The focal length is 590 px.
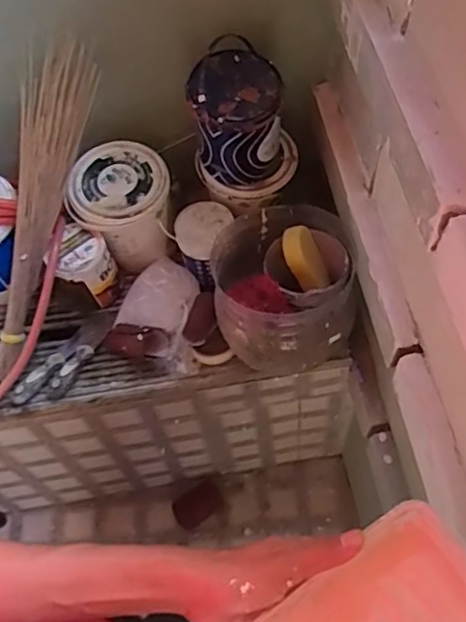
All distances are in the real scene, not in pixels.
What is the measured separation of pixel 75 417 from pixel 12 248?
318 millimetres

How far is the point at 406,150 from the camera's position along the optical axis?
634 mm

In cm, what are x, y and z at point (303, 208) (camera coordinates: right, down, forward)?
(12.4, -17.6, 99.8)

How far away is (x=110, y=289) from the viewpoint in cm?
115.2

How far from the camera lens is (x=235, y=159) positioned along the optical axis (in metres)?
0.965

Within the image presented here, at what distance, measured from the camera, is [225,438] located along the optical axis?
1300mm

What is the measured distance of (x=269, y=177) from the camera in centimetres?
104.6

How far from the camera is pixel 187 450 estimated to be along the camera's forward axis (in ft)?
4.372

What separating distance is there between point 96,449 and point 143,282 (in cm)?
38.8

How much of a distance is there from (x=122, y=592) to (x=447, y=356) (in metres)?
0.505

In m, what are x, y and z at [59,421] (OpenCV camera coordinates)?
(-0.306, 0.196, 1.100)

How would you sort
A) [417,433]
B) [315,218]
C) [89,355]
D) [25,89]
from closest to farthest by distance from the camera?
1. [417,433]
2. [25,89]
3. [315,218]
4. [89,355]

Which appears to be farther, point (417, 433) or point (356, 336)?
point (356, 336)

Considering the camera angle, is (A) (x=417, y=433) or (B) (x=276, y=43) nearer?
(A) (x=417, y=433)

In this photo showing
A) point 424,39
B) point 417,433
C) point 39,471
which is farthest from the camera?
point 39,471

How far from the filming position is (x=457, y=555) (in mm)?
409

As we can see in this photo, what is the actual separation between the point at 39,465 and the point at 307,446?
1.970 ft

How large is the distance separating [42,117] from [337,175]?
1.598 feet

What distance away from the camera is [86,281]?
1.056 metres

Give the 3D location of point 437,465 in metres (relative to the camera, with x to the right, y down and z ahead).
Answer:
(0.256, 0.191, 0.719)

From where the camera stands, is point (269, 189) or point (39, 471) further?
point (39, 471)

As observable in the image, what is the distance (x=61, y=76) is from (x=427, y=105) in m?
0.575

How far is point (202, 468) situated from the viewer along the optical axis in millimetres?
1430
